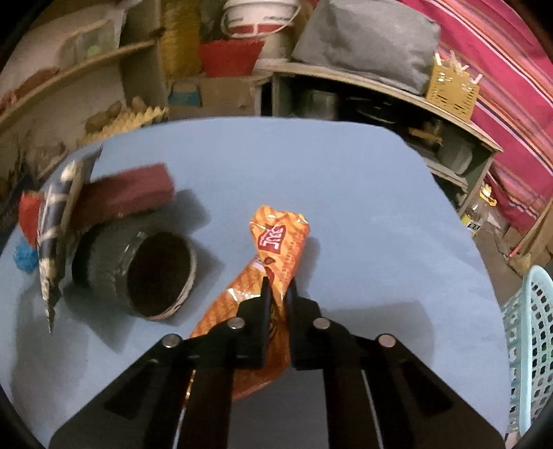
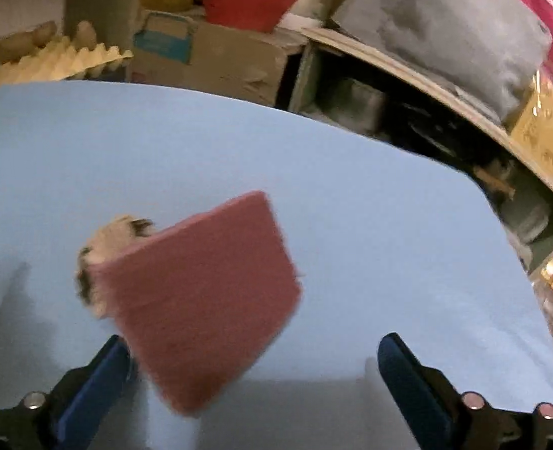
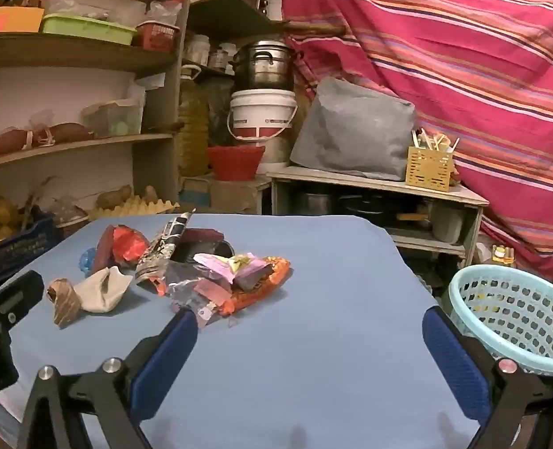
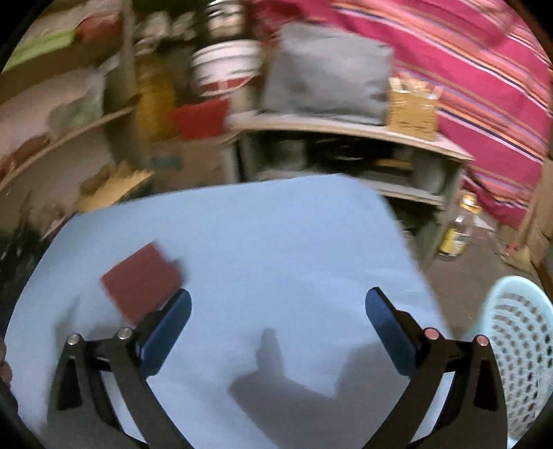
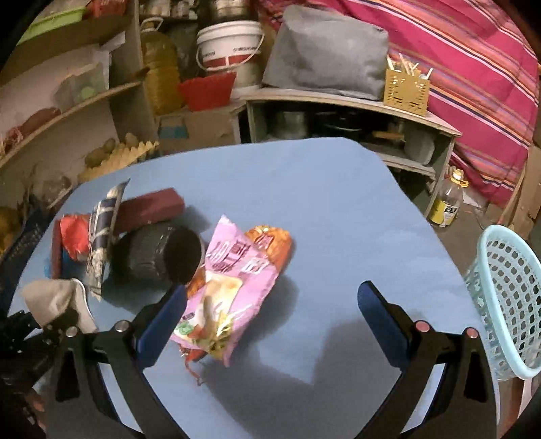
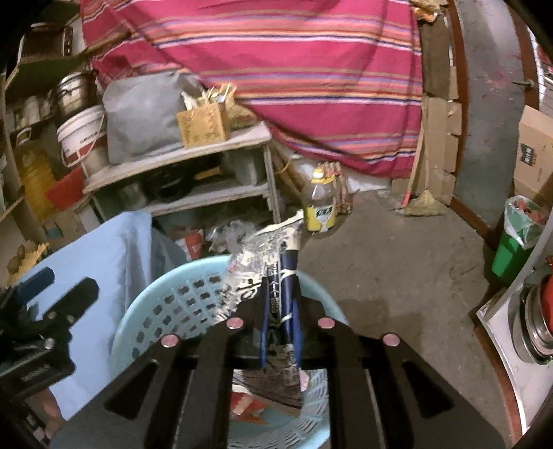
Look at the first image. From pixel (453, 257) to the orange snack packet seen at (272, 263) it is 18 cm.
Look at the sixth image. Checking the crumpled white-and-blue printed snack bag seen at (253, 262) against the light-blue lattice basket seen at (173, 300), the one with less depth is the crumpled white-and-blue printed snack bag.
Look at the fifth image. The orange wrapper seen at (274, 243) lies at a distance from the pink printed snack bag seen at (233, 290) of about 7 cm.
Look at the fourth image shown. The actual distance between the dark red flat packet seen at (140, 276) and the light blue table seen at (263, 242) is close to 15 cm.
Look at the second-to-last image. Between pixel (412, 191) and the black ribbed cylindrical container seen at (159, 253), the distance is 101 cm.
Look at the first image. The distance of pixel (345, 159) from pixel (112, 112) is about 83 cm.
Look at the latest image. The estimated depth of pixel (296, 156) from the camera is 109 cm.
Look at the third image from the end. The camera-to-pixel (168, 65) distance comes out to 63 cm.
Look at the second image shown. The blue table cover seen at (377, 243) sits 21 cm from the camera.
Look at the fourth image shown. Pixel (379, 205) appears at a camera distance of 35 cm.
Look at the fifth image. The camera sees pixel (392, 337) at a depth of 6 cm.
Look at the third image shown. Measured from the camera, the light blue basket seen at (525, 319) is 31 cm away.
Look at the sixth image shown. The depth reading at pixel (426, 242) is 91 cm.
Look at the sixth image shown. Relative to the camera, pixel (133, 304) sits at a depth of 20 cm.
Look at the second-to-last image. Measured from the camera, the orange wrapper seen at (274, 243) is 19 cm away.
